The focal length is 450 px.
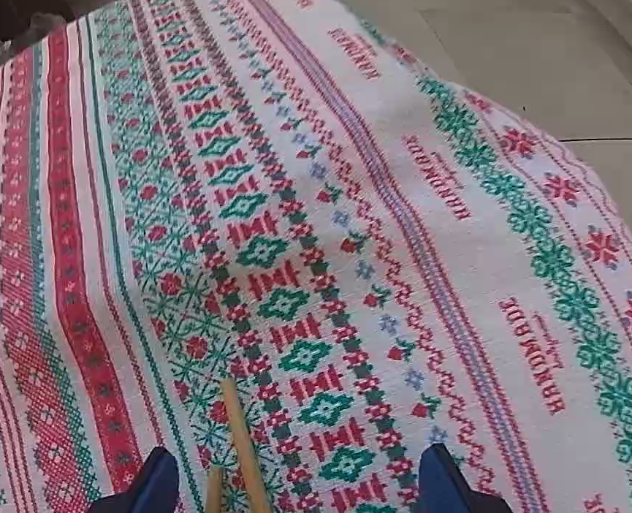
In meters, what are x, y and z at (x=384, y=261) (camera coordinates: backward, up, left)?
(-0.148, -0.001, -0.023)

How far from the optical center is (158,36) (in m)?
0.217

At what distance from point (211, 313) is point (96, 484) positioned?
71 mm

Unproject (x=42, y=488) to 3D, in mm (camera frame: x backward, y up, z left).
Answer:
(-123, -79, 99)

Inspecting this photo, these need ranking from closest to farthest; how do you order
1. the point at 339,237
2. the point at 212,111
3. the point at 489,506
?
the point at 489,506, the point at 339,237, the point at 212,111

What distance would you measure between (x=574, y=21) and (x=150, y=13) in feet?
2.395

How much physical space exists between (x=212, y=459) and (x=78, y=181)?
0.128 m

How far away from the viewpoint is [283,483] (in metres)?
0.121

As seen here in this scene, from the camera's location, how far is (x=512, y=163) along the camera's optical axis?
0.552ft

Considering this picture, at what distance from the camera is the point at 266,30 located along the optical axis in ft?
0.682

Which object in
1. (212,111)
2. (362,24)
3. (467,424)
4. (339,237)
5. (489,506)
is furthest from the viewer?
(362,24)

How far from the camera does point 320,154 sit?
16.1cm

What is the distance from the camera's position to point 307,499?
11.8cm

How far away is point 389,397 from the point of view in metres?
0.129

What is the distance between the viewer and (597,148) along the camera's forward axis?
49.2 cm

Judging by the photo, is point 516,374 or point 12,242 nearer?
point 516,374

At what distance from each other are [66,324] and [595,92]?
0.694m

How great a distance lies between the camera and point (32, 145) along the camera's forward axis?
0.192m

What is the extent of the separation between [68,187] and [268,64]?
10.3cm

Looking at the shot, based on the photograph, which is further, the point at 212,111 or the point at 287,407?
the point at 212,111

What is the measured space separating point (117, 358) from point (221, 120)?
0.102 m

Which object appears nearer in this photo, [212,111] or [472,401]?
[472,401]

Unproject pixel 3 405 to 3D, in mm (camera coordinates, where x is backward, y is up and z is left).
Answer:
(-137, -52, 122)
